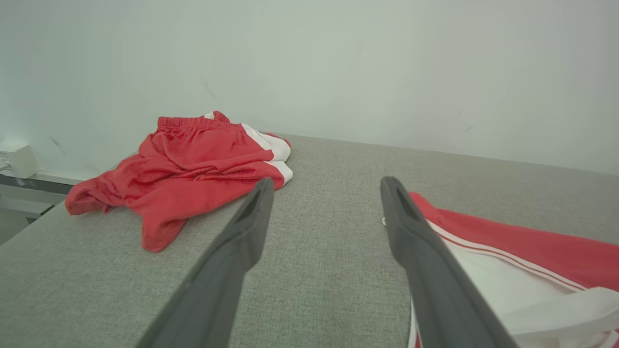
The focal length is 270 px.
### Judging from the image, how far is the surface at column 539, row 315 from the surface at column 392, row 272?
Estimated: 100 millimetres.

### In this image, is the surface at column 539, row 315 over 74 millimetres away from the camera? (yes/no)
Yes

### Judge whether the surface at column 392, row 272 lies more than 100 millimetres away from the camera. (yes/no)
Yes

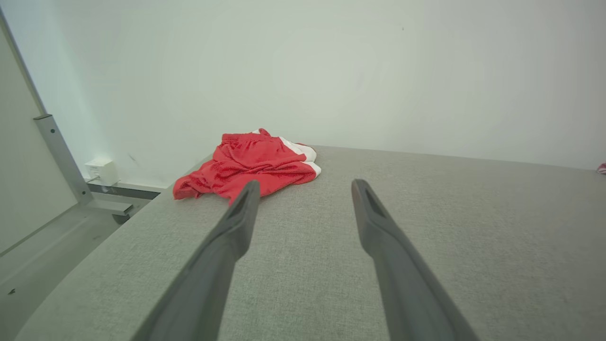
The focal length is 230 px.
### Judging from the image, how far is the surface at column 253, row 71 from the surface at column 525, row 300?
Estimated: 677 millimetres.

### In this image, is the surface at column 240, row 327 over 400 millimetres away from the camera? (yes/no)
No

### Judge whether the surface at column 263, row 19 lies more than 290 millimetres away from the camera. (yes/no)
Yes

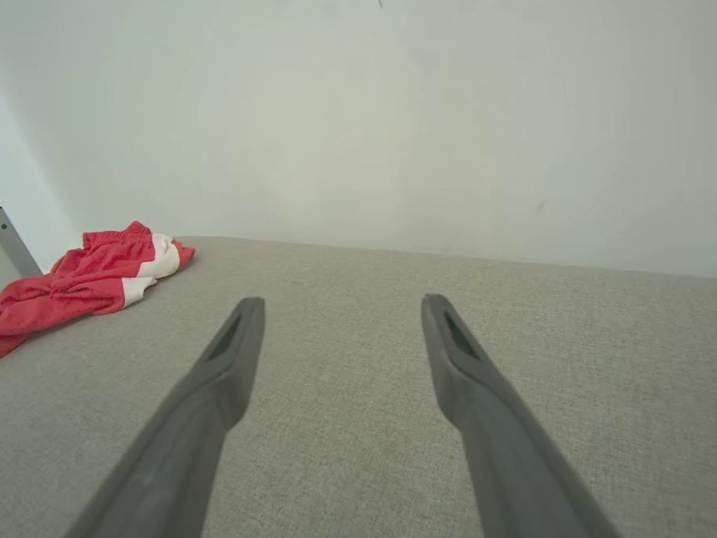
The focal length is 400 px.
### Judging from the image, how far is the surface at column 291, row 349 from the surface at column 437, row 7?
Estimated: 404 millimetres.

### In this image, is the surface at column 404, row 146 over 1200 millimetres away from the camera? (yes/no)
No

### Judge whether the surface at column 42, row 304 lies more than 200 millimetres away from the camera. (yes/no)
Yes

